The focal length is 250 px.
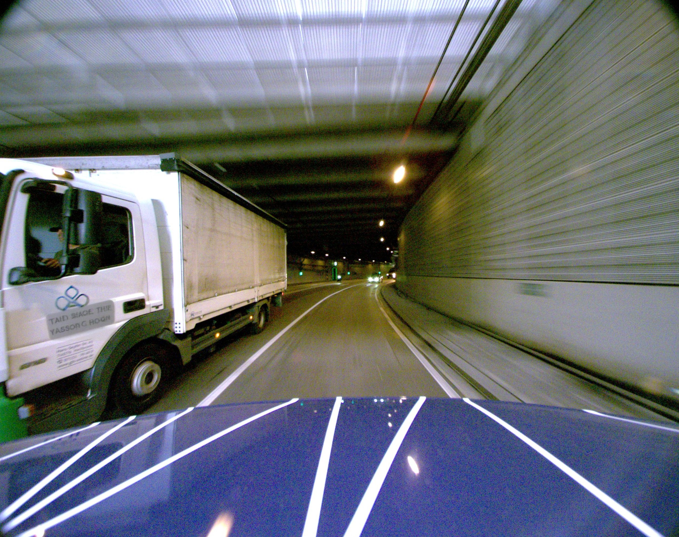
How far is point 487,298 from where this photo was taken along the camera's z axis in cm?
558

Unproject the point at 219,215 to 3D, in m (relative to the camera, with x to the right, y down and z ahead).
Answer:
(-2.02, -0.89, 4.17)

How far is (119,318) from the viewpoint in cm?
248

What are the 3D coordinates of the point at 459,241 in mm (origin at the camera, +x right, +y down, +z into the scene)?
(3396, -762, 7012)

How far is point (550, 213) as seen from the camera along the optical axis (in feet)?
12.3

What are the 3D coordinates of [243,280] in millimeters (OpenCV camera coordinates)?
(-1954, 252, 5042)

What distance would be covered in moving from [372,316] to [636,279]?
7.27m

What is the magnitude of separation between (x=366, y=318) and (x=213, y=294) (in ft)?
20.0

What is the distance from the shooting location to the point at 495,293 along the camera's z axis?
5251 mm

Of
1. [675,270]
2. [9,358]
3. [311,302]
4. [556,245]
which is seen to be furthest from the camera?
[311,302]

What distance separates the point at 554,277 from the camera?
3734 mm

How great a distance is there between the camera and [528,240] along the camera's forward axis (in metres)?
4.26

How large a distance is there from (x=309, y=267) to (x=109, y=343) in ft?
118

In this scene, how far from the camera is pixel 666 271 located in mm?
2416

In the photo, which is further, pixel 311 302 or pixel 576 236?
pixel 311 302

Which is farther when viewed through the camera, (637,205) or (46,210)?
(637,205)

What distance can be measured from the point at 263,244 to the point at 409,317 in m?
5.56

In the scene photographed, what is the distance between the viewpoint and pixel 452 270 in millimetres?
7499

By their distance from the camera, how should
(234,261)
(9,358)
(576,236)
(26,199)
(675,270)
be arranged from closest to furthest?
(9,358)
(26,199)
(675,270)
(576,236)
(234,261)

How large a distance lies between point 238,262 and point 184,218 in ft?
5.29

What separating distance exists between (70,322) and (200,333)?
2.00m

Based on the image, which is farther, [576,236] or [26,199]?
[576,236]

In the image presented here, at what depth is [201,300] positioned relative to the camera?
361cm
